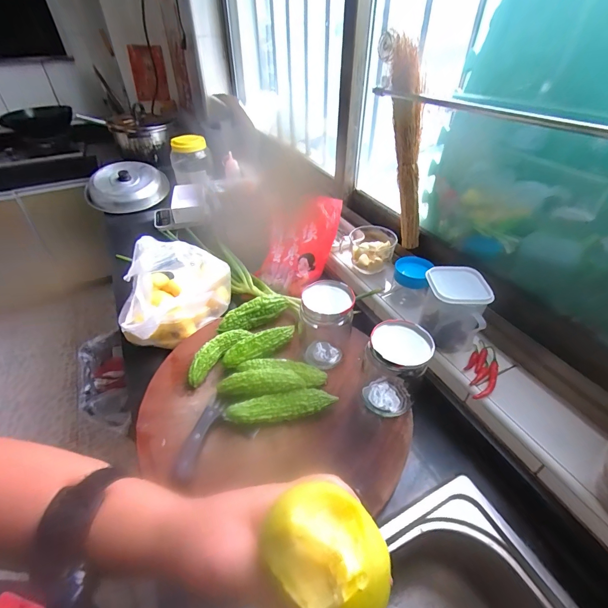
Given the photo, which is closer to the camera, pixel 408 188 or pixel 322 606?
pixel 322 606

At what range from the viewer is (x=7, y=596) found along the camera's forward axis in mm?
214

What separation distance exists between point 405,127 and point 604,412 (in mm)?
581

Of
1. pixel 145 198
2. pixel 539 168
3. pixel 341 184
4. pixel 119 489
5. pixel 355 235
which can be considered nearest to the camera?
pixel 119 489

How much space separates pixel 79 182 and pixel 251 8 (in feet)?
4.666

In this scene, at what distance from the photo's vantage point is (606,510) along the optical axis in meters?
0.416

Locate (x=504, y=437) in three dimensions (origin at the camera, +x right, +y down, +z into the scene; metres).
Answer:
(0.306, 0.204, 0.522)

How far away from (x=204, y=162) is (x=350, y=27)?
874mm

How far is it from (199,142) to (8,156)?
149.0 cm

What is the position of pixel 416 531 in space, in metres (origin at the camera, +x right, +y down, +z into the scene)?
(0.160, 0.323, 0.483)

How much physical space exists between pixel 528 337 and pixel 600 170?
6.713 ft

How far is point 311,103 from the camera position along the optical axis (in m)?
1.299

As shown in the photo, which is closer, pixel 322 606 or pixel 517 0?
pixel 322 606

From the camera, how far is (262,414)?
0.520 m

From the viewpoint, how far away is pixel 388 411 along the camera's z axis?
553 mm

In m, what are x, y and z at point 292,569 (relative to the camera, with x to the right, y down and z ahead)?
(-0.006, 0.135, 0.173)

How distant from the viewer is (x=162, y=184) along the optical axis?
1.400m

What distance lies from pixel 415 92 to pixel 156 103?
2101 millimetres

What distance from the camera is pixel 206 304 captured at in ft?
2.407

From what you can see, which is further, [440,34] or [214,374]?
[440,34]

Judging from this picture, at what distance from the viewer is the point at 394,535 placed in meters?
0.470

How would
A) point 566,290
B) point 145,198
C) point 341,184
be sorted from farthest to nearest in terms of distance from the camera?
point 145,198 → point 341,184 → point 566,290

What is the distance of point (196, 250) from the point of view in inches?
32.35
